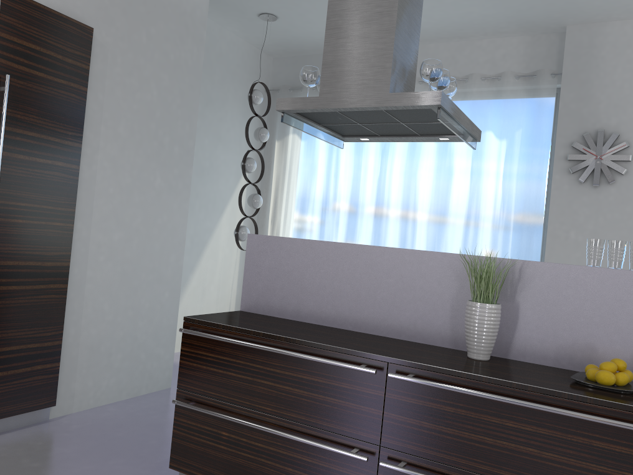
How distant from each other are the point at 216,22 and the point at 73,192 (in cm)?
315

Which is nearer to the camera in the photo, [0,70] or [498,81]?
[0,70]

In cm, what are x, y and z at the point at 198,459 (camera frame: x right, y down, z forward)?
(-57, 108, 268)

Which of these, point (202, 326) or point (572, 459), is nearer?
point (572, 459)

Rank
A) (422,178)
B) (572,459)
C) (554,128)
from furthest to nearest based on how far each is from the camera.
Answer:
1. (422,178)
2. (554,128)
3. (572,459)

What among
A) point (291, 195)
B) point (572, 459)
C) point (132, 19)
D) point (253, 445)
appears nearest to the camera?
point (572, 459)

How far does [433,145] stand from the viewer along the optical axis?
5687 millimetres

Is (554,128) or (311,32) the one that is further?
(311,32)

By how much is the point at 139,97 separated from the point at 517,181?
3529mm

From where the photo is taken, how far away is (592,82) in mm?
4974

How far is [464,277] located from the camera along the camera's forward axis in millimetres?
2582

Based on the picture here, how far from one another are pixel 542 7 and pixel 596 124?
1.14m

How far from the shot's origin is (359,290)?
2.84 metres

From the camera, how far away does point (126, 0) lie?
3.78 metres

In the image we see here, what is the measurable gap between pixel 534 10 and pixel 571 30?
1.63 feet

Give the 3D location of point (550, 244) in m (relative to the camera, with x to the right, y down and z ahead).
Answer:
(2.15, 0.07, 5.07)

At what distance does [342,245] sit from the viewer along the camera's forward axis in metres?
2.89

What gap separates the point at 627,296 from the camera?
7.42 feet

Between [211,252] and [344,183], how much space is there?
1662mm

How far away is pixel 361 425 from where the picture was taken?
89.9 inches

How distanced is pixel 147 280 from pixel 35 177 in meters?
1.20

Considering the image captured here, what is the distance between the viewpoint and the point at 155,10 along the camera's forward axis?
13.2 ft

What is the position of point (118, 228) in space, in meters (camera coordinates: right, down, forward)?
(-1.39, -0.06, 3.88)
